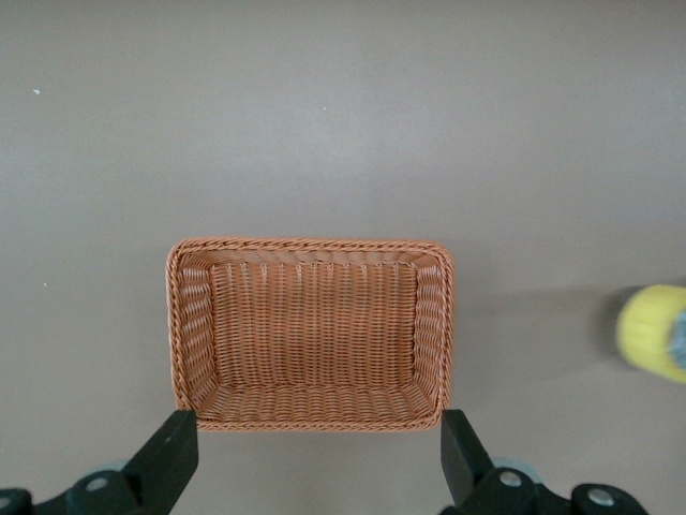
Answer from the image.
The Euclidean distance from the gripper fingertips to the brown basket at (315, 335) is 40.6 centimetres.
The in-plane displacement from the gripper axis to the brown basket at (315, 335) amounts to 3.2 centimetres left and 7.2 centimetres down.
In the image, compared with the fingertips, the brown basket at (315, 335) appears higher.
